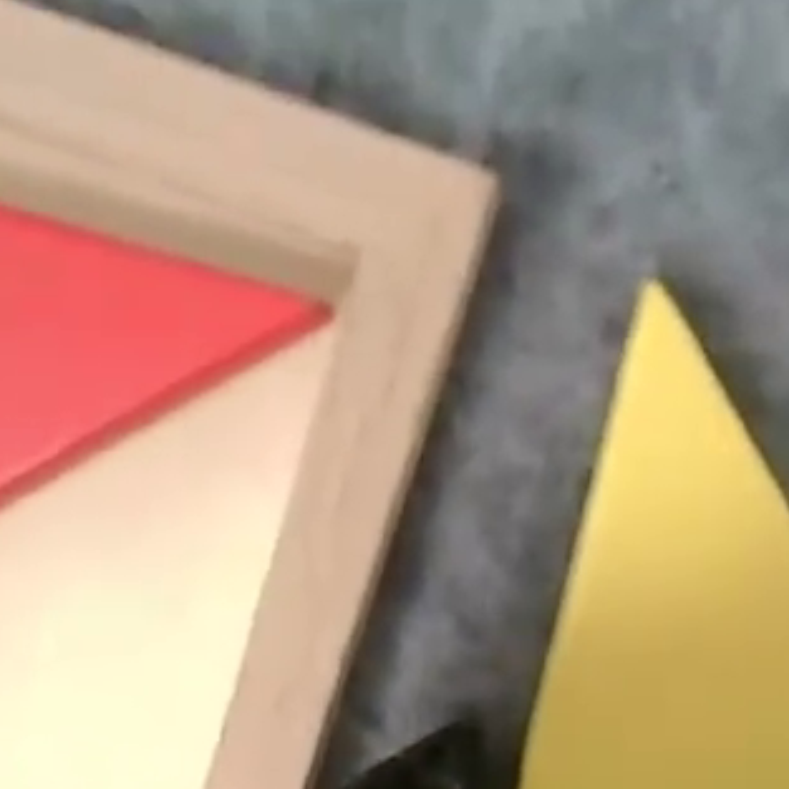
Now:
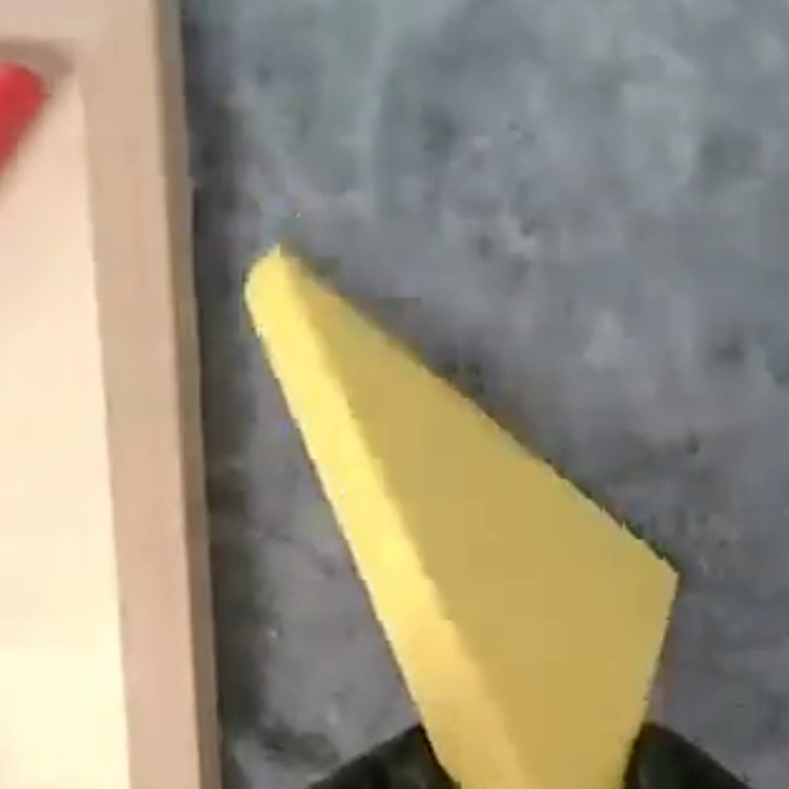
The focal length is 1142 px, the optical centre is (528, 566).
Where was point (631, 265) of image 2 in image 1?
out of view
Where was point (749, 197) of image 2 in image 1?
out of view
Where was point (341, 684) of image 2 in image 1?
out of view
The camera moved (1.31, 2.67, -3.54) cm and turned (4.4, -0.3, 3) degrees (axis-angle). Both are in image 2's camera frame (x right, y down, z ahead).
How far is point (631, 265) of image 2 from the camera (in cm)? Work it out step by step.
Same point in image 1: out of view, so can't triangulate
Depth by eye ≈ 14.9 cm
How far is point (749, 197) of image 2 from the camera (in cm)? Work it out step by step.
Same point in image 1: out of view, so can't triangulate
Depth by eye ≈ 14.7 cm
